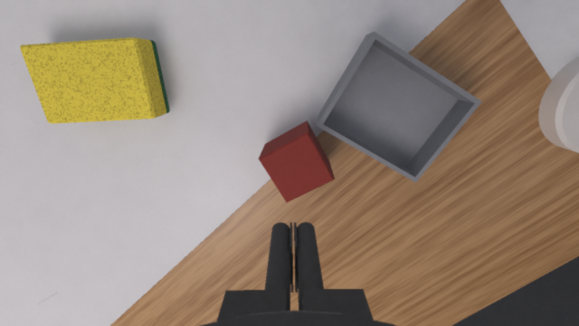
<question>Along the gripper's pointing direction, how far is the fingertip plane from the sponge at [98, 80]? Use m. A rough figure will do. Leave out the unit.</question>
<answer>0.13</answer>
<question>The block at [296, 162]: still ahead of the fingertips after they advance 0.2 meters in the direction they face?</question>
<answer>nope</answer>
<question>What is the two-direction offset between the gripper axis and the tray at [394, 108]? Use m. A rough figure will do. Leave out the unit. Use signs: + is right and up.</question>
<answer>[+0.09, +0.04]</answer>
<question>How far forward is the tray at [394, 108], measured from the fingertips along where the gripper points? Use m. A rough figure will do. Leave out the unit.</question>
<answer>0.14</answer>
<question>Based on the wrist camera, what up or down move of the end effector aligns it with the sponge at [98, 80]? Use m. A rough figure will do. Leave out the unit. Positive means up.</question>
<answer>+0.07</answer>
